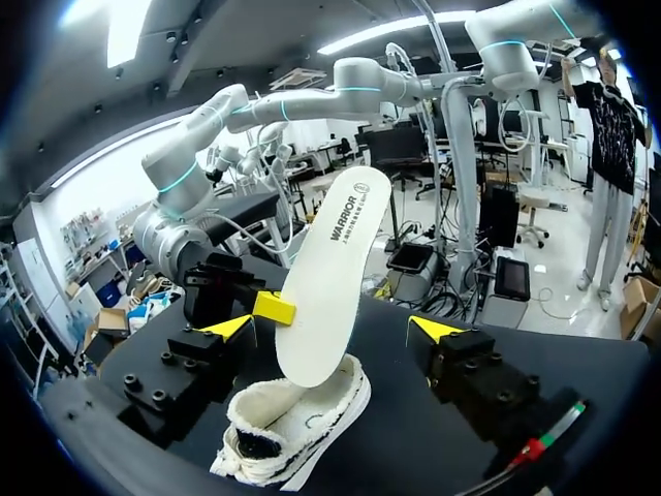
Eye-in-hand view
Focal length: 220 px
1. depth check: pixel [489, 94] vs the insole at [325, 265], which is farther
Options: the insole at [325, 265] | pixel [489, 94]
pixel [489, 94]
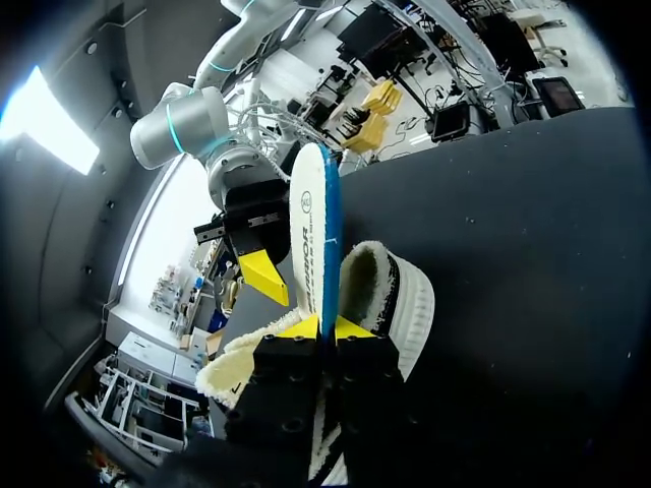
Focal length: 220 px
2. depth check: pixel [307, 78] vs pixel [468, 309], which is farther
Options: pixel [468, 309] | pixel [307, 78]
pixel [307, 78]
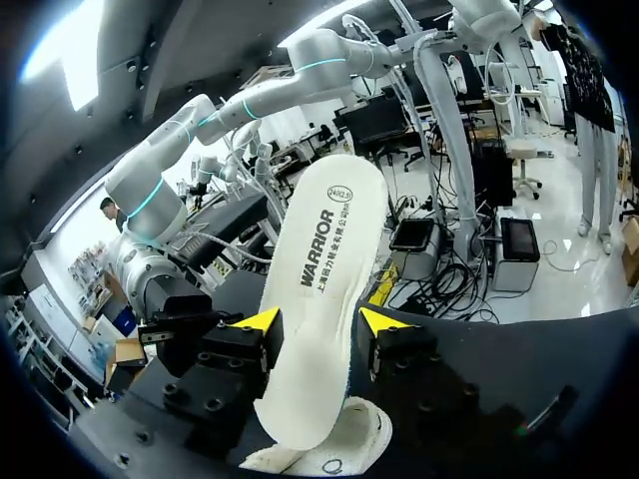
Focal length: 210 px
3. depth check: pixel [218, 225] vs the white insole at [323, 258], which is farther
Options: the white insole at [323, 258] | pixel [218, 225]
pixel [218, 225]
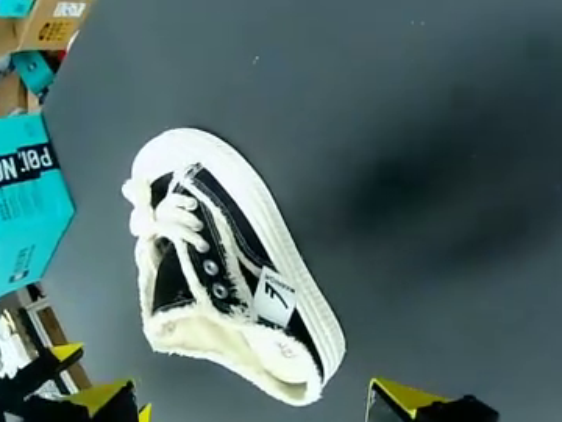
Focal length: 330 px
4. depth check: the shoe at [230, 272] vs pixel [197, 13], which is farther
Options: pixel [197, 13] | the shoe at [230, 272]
pixel [197, 13]
